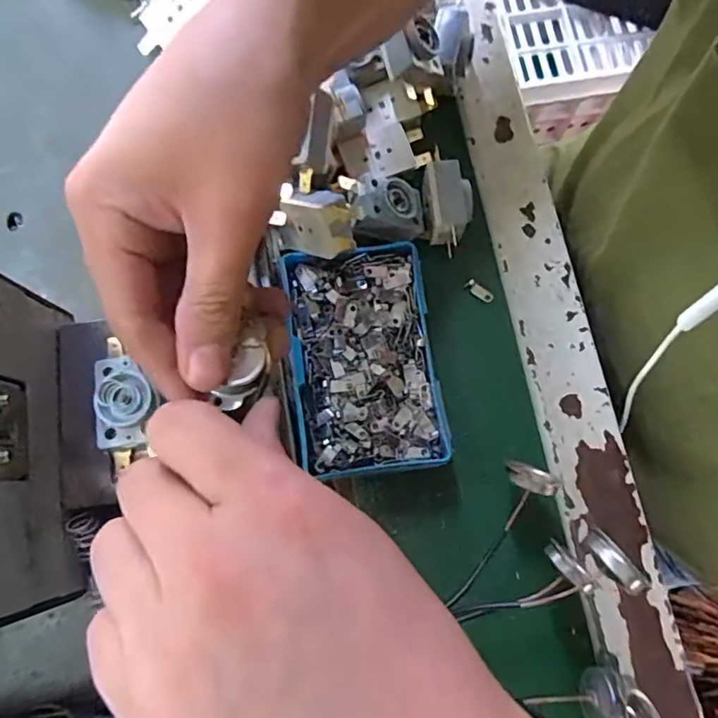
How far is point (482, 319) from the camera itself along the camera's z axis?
1.003ft

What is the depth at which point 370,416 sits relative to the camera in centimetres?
28.1

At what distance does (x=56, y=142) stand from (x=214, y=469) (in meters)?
0.24

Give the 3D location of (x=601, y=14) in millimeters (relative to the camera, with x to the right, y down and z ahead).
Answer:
(260, -369, 593)

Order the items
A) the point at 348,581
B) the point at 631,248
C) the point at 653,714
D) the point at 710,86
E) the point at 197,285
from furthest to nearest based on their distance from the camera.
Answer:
the point at 631,248
the point at 710,86
the point at 653,714
the point at 197,285
the point at 348,581

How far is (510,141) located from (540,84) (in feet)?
1.05

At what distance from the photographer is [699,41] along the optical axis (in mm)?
259

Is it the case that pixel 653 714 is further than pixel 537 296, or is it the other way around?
pixel 537 296

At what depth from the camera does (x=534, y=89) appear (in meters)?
0.57

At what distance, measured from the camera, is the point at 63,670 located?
0.24m

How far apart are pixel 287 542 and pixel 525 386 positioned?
0.19 m

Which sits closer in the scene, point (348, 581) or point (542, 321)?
point (348, 581)

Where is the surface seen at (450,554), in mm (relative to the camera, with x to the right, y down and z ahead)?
(44, 93, 265)

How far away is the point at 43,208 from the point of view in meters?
0.29

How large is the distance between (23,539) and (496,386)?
8.84 inches

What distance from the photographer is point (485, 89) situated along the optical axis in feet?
1.09

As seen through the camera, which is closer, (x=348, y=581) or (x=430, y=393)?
(x=348, y=581)

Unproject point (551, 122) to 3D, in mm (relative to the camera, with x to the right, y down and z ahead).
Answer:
(218, -268, 628)

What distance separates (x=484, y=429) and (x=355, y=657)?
178mm

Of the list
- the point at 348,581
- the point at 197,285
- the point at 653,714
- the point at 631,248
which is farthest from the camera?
the point at 631,248

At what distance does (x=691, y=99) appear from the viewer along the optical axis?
233 mm

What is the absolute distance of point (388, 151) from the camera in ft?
0.99

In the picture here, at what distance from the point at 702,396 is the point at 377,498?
173 mm
